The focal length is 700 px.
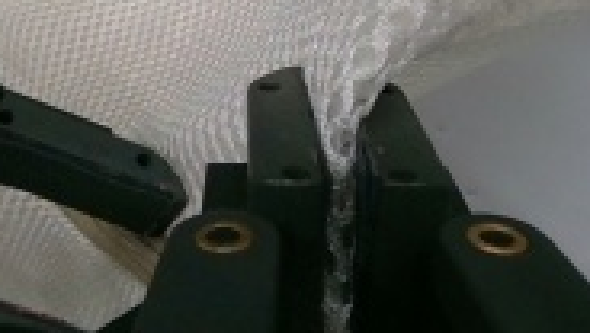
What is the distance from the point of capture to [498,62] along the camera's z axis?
8.73 inches

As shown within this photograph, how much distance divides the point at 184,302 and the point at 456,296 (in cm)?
2.7

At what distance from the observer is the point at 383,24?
117 millimetres

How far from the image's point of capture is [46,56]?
0.228 meters

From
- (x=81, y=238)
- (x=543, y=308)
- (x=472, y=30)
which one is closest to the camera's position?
(x=543, y=308)

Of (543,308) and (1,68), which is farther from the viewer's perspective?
(1,68)

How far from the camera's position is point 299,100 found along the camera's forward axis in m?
0.107

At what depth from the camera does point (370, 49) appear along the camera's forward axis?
11.3 cm

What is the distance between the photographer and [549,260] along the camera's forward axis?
2.81 inches

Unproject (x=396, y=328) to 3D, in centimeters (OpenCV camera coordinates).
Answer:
(1.2, 1.9, 8.6)

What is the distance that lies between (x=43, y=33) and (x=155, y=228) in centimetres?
11.4

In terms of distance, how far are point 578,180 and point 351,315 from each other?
0.135m

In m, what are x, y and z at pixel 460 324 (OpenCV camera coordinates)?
(0.016, 0.015, 0.069)

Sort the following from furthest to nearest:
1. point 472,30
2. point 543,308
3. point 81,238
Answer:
point 81,238 → point 472,30 → point 543,308

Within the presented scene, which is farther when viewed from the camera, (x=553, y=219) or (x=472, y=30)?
(x=553, y=219)

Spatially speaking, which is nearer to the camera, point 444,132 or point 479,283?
point 479,283

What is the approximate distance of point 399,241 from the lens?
8.3 cm

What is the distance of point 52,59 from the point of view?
228 mm

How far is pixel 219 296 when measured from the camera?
6.6 centimetres

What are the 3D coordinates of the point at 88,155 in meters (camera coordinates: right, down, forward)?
(-0.042, -0.002, 0.138)

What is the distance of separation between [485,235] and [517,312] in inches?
0.54

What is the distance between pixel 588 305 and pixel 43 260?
0.170 m

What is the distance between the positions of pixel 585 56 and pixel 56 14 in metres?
0.174
